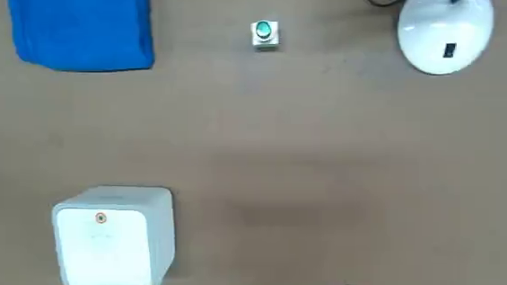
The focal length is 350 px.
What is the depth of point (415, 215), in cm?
60.8
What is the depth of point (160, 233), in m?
0.547
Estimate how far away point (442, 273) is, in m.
0.636
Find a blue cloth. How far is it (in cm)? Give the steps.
Position in the image: (82, 15)
Opposite edges: (12, 17), (149, 17)
Span in pixels = 149 − 12 = 137 px
Actual span ≈ 20.3 cm
Depth = focal length × actual span ÷ span in pixels = 350 × 20.3 ÷ 137 = 51.9 cm
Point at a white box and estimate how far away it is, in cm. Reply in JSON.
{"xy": [113, 229], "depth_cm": 50.5}
